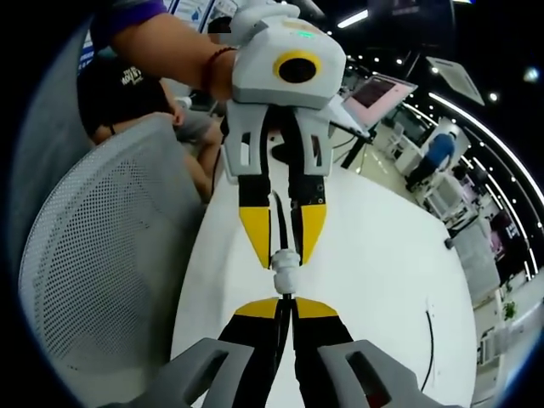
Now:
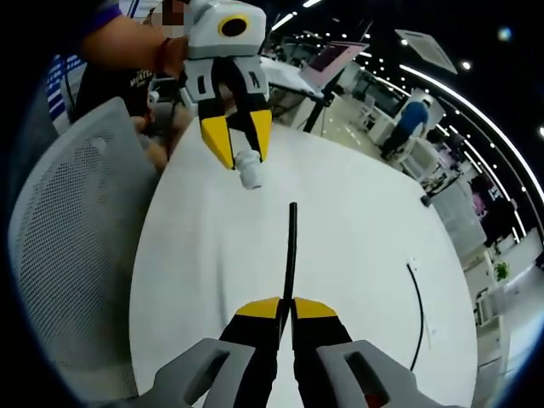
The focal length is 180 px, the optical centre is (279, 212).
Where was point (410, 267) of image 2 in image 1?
[428, 313]
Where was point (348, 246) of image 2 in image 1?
[379, 294]
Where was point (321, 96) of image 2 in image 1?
[367, 136]
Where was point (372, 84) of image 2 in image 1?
[401, 111]
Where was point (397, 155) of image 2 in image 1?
[421, 187]
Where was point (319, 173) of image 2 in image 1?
[359, 218]
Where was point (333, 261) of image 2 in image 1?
[366, 309]
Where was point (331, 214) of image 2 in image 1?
[368, 262]
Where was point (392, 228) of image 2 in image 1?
[417, 274]
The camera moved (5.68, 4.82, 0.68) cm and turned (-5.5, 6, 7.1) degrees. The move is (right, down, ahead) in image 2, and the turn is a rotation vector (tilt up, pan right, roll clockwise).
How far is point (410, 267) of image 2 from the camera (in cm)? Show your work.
Same point in image 1: (428, 313)
Lens distortion: too large to triangulate
Depth by eye ≈ 36.3 cm
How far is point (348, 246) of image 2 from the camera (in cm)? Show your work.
Same point in image 1: (379, 294)
Lens distortion: too large to triangulate
Depth by eye ≈ 33.0 cm
